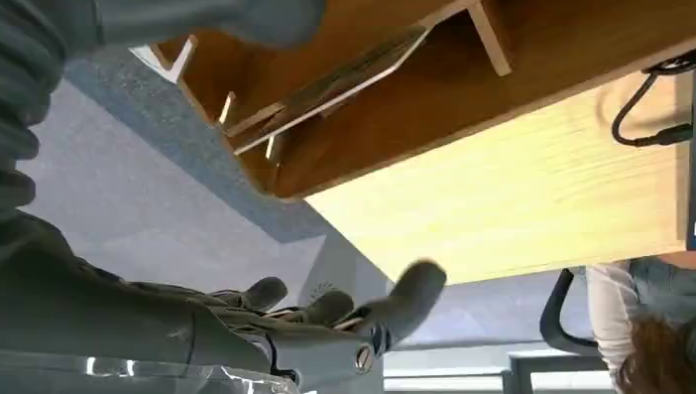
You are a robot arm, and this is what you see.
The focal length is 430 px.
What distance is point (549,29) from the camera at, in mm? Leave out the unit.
133
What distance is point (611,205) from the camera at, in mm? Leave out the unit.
416
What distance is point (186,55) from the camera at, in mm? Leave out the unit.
164
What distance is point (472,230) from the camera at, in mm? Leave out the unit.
465
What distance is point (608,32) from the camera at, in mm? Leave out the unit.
121
